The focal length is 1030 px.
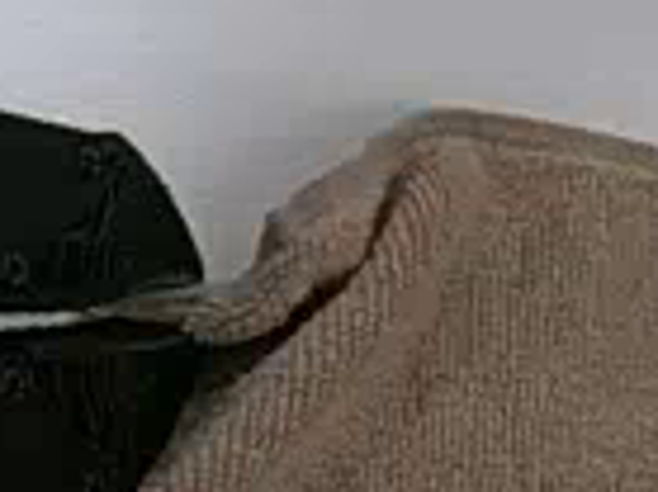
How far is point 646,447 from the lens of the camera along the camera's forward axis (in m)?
0.237

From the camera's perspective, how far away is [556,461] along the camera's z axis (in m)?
0.233

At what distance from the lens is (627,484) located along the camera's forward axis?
23.2cm

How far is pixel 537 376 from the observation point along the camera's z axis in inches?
9.53

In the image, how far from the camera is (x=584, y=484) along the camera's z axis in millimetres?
231
